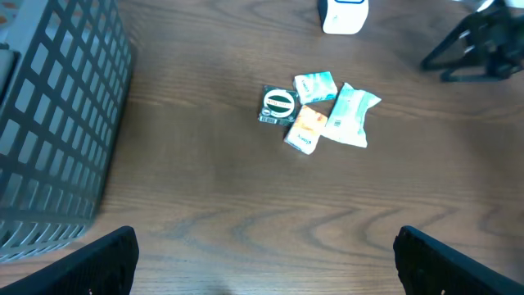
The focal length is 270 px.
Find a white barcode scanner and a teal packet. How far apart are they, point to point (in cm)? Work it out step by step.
White barcode scanner: at (342, 12), depth: about 53.7 cm
Teal packet: at (279, 111), depth: about 47.4 cm
Gap in the image plane: about 24.7 cm
Depth gap = 53.7 - 47.4 = 6.3 cm
Straight-line distance = sqrt(gap in the image plane^2 + depth gap^2) = sqrt(24.7^2 + 6.3^2) = 25.5 cm
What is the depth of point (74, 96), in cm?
28.6
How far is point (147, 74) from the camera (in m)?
0.490
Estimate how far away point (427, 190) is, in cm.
48.8
